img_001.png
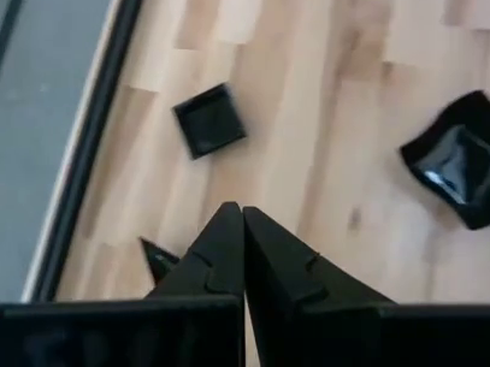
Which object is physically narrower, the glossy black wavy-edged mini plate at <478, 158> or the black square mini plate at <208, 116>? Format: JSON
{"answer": "black square mini plate"}

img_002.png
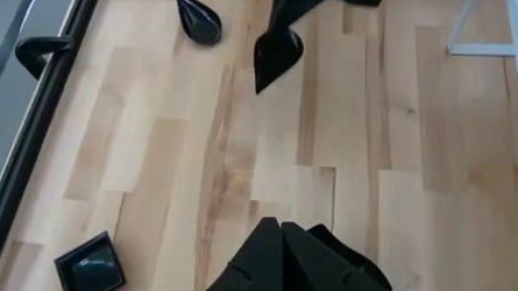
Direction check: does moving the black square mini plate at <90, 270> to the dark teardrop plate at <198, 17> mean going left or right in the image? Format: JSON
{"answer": "right"}

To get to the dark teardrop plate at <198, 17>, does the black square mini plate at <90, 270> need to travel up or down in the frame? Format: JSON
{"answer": "up"}

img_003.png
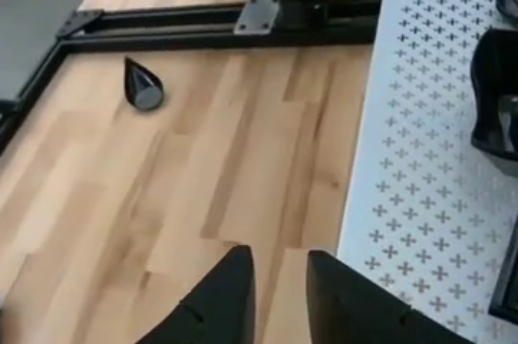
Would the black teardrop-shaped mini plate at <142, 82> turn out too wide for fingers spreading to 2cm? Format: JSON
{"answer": true}

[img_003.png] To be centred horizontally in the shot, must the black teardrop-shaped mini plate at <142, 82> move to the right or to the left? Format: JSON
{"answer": "right"}

